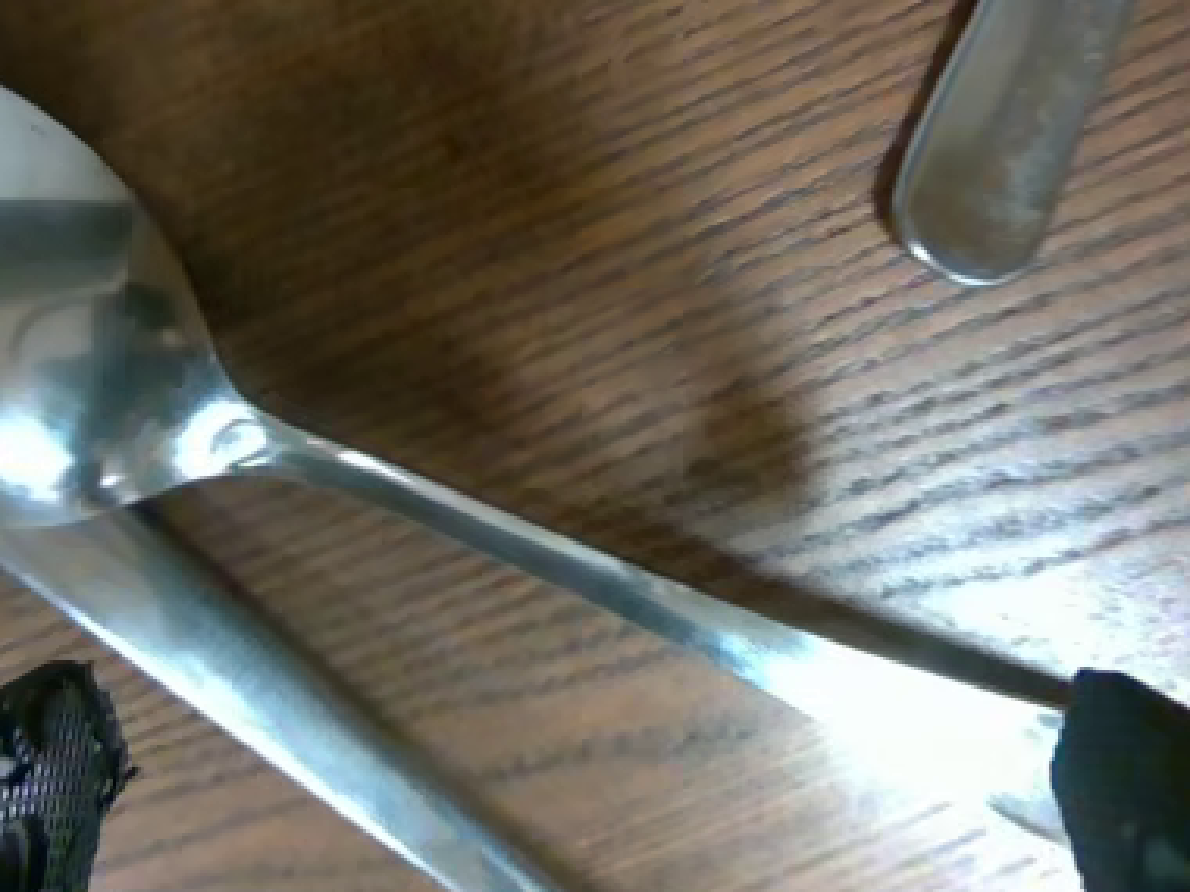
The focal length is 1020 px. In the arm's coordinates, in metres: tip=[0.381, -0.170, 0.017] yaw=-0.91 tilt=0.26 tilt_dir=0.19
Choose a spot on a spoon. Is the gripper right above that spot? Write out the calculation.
Spoon: at (991, 151)
Going straight down, the gripper lands at: (547, 601)
Gap right in the picture ≈ 0.049 m
Gap up in the picture ≈ 0.052 m
Picture right, in the arm's axes = (cos(yaw), sin(yaw)) = (cos(-0.91), sin(-0.91)) = (0.614, -0.790)
Picture up, in the arm's axes = (-sin(yaw), cos(yaw)) = (0.790, 0.614)
Move = gap right · picture right + gap up · picture up = 0.049 · (0.614, -0.790) + 0.052 · (0.790, 0.614) = (0.071, -0.007) m
Goal = tip + move = (0.381, -0.170) + (0.071, -0.007) = (0.452, -0.177) m
Length of the move = √(0.071² + (-0.007)²) = 0.071 m
Lined up (within 0.02 m)? 0.071 ≥ 0.02, so no
